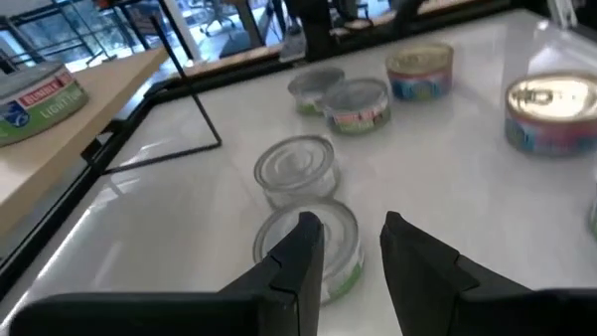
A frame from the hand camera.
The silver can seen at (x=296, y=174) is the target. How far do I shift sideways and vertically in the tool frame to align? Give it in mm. 35 mm left, 53 mm down
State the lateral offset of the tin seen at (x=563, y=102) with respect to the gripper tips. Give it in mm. 201 mm right
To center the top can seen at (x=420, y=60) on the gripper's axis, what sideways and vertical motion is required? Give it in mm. 117 mm right, 53 mm up
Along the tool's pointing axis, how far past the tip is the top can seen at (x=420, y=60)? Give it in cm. ~34.2 cm
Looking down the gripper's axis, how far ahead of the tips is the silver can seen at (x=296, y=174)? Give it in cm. ~20.1 cm
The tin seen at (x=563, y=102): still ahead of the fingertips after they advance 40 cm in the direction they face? No
